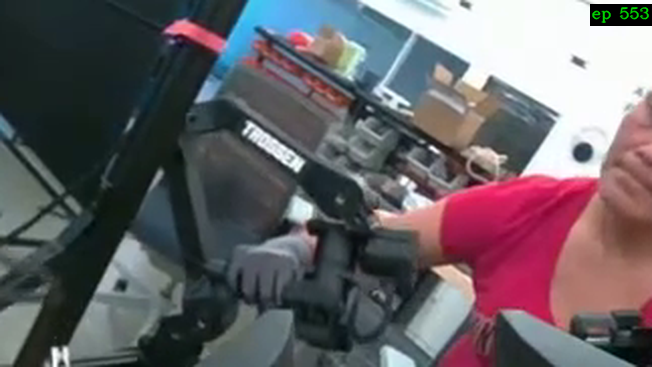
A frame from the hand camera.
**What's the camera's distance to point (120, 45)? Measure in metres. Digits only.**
3.52

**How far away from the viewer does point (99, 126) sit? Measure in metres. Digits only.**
3.53

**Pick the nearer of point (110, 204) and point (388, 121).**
point (110, 204)

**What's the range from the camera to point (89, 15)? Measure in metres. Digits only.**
3.60

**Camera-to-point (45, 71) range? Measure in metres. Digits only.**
3.69

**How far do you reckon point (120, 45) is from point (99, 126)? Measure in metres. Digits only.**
0.44

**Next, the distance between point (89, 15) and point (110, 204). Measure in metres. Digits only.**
3.29

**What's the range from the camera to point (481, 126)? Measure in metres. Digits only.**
3.39

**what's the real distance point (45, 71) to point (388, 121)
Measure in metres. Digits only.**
1.94

